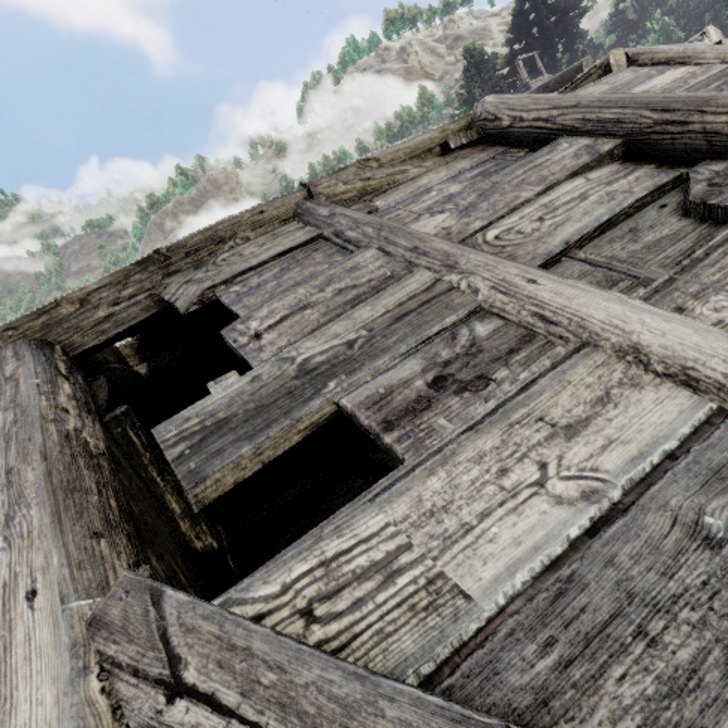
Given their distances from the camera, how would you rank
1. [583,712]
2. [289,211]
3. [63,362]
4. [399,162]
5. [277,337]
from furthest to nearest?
[399,162], [289,211], [63,362], [277,337], [583,712]

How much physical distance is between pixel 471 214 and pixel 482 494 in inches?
91.1

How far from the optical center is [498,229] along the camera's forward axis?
3.10 meters

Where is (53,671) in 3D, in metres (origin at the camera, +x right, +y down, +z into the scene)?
(-0.94, 0.94, 1.47)

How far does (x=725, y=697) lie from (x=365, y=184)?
4.22 m

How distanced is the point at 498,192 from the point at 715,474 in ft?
8.62

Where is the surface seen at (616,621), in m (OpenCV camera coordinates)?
(0.68, 0.69, 1.19)

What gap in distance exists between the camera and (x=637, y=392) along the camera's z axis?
1787 mm

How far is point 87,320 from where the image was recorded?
12.5 ft

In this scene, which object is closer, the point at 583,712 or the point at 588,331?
the point at 583,712

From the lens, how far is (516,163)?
3816mm

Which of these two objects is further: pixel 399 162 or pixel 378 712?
pixel 399 162

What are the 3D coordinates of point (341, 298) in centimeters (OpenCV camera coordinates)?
(-13, -40, 300)

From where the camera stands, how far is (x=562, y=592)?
1292 millimetres

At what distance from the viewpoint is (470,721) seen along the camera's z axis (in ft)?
3.36

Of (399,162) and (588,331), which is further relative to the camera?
(399,162)

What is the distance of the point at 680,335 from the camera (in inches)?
72.1

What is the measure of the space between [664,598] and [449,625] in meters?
0.60

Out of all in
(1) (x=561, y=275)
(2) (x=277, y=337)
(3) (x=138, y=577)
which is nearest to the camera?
(3) (x=138, y=577)

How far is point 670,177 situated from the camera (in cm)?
308

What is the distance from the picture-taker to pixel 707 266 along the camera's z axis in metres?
2.28

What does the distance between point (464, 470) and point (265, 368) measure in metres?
1.35

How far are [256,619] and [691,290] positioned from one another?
7.59 ft
